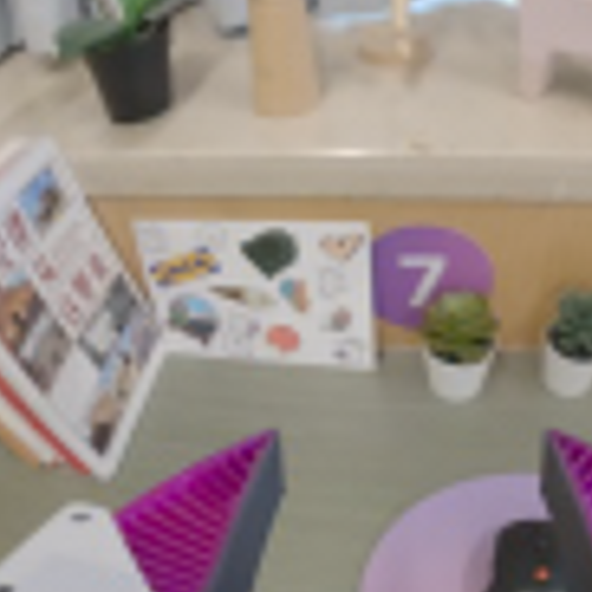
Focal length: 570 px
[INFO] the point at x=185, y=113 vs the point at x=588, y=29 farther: the point at x=185, y=113
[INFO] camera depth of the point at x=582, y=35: 374 mm
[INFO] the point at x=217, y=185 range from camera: 450 mm
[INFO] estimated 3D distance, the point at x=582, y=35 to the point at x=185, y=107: 357 mm
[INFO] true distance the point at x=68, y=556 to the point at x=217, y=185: 381 mm
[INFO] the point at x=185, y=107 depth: 507 mm
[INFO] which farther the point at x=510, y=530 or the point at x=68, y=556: the point at x=510, y=530
